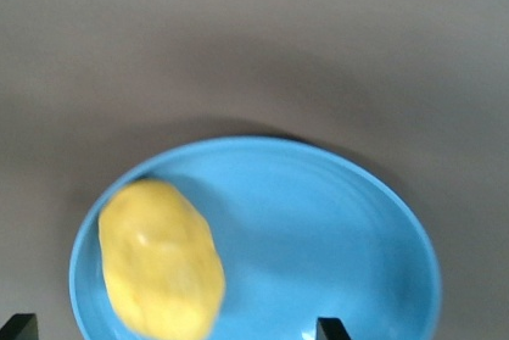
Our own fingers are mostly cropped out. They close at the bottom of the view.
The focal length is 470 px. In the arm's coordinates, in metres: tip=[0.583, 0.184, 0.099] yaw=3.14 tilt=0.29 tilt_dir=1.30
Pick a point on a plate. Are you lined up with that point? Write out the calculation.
Plate: at (331, 250)
Going straight down, the gripper lands at: (198, 226)
Offset right in the image ≈ 0.070 m
Offset up in the image ≈ -0.031 m
Image right, in the arm's axes = (cos(yaw), sin(yaw)) = (cos(3.14), sin(3.14)) = (-1.000, 0.002)
Image up, in the arm's axes = (-sin(yaw), cos(yaw)) = (-0.002, -1.000)
Move = offset right × image right + offset up × image up = 0.070 × (-1.000, 0.002) + (-0.031) × (-0.002, -1.000) = (-0.070, 0.031) m
New position = tip + move = (0.583, 0.184) + (-0.070, 0.031) = (0.513, 0.215) m
Distance to move = √((-0.070)² + 0.031²) = 0.077 m
Lined up (within 0.02 m)? 0.077 ≥ 0.02, so no
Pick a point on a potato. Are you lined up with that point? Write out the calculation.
Potato: at (162, 262)
Going straight down, the gripper lands at: (198, 226)
Offset right in the image ≈ -0.016 m
Offset up in the image ≈ -0.012 m
Image right, in the arm's axes = (cos(yaw), sin(yaw)) = (cos(3.14), sin(3.14)) = (-1.000, 0.002)
Image up, in the arm's axes = (-sin(yaw), cos(yaw)) = (-0.002, -1.000)
Move = offset right × image right + offset up × image up = -0.016 × (-1.000, 0.002) + (-0.012) × (-0.002, -1.000) = (0.016, 0.012) m
New position = tip + move = (0.583, 0.184) + (0.016, 0.012) = (0.599, 0.196) m
Distance to move = √(0.016² + 0.012²) = 0.02000 m
Lined up (within 0.02 m)? 0.02000 ≥ 0.02, so no
